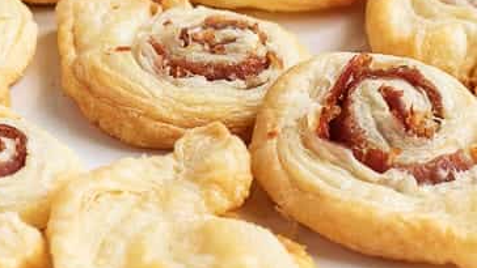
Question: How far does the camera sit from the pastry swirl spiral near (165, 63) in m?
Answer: 0.664 metres

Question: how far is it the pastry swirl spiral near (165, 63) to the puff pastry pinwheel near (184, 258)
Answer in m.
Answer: 0.063 metres

